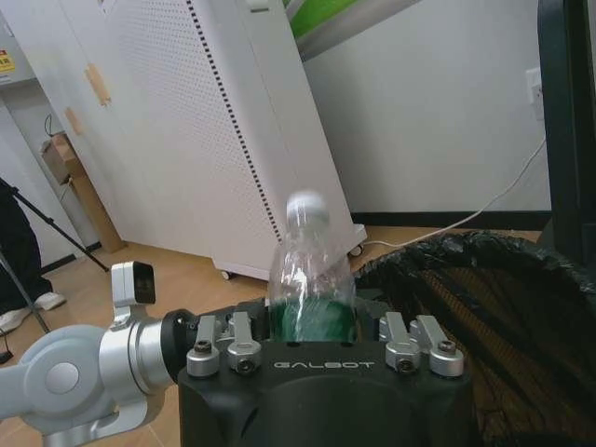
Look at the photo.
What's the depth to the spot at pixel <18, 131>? 2.712 m
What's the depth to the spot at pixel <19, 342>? 1.789 m
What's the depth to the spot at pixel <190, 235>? 1.630 m
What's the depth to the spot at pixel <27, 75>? 2.632 m
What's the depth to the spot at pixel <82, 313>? 1.749 m
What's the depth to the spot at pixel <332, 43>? 1.236 m
